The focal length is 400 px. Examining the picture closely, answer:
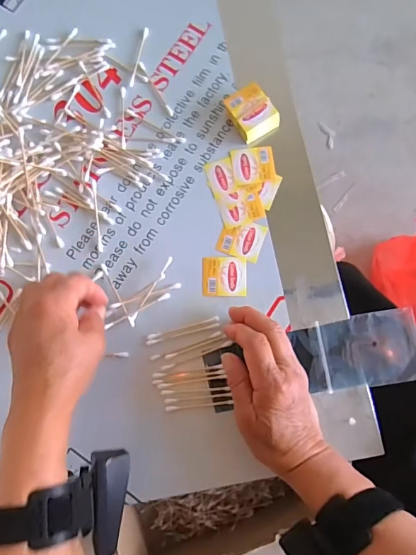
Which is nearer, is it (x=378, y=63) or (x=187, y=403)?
(x=187, y=403)

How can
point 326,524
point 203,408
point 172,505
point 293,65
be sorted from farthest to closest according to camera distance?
1. point 293,65
2. point 172,505
3. point 203,408
4. point 326,524

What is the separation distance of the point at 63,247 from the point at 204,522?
0.582m

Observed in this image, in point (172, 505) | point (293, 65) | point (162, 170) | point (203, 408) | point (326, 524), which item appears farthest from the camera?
point (293, 65)

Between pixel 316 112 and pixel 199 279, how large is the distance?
0.684 m

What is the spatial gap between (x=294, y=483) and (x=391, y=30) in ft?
3.408

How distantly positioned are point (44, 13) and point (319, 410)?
51.8 cm

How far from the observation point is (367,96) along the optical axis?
0.919m

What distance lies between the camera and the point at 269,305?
0.395 m

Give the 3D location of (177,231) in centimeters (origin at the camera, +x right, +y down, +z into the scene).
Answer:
(-3.2, -4.7, 41.2)

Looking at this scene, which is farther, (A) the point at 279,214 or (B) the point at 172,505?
(B) the point at 172,505

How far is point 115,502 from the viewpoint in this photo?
305 mm

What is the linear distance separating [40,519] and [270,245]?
29.3cm

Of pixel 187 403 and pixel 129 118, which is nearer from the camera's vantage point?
pixel 187 403

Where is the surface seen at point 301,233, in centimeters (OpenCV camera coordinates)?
(9.5, -4.4, 40.3)

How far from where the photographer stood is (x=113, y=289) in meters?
0.399

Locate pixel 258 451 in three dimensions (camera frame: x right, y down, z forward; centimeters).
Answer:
(4.2, 14.4, 33.1)

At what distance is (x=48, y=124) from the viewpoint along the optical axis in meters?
0.432

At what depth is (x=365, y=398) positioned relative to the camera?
0.373 m

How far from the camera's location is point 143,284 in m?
0.402

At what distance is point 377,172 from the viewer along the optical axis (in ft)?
2.883

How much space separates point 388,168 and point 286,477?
76.0cm

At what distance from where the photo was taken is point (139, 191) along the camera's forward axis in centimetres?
41.9
